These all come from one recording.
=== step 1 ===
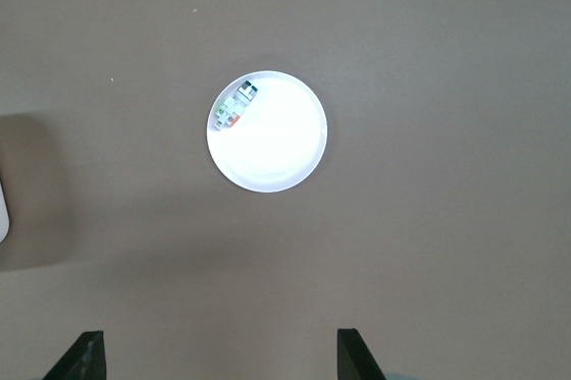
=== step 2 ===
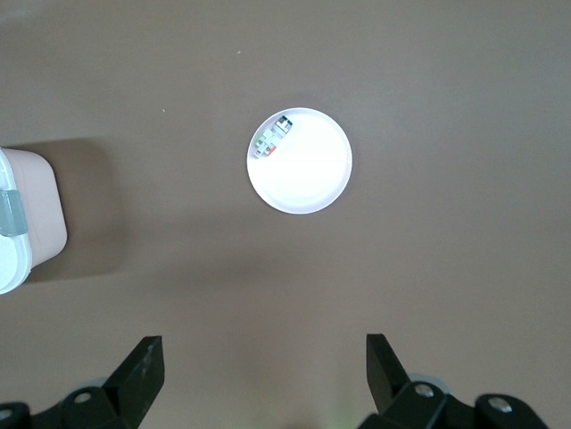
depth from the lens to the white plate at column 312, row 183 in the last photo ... 0.625 meters.
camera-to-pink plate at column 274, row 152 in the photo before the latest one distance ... 0.622 meters.
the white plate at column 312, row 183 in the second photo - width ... 0.186 meters.
